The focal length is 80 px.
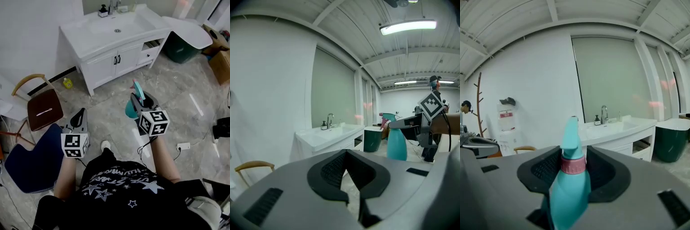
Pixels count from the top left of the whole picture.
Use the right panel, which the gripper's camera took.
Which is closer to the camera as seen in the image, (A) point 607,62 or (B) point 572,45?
(B) point 572,45

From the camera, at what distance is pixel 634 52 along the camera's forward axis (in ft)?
3.703

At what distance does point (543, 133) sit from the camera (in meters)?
1.099

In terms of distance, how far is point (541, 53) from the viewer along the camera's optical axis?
102.8cm

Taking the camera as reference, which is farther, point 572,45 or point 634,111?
point 634,111

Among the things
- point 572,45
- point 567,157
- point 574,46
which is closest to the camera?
point 567,157

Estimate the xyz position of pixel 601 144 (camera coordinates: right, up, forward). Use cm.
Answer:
(22.1, -25.1, 60.5)

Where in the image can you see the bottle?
(568, 185)

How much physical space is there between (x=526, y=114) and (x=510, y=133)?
0.374 metres

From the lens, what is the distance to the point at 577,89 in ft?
3.462

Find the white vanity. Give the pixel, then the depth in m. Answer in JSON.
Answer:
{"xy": [626, 131], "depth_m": 0.587}

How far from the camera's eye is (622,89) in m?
1.170

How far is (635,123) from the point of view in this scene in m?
0.736

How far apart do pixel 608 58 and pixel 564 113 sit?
1.326 m

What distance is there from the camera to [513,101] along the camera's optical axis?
103.2 cm

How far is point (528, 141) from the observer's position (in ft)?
3.649

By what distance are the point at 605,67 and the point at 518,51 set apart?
1.783 meters

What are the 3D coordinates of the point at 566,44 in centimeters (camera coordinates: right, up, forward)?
(-15.3, 124.7, 101.1)

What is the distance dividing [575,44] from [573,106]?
1.275 meters
